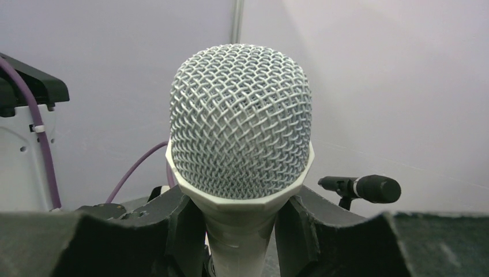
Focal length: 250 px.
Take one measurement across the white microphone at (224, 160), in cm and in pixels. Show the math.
Physical size ≈ 4.8 cm
Opposite edges: (168, 160), (312, 160)
Size in pixels = 312 - 168 = 144 px
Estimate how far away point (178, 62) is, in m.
0.830
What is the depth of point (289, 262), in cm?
8.5
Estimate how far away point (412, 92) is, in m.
0.595
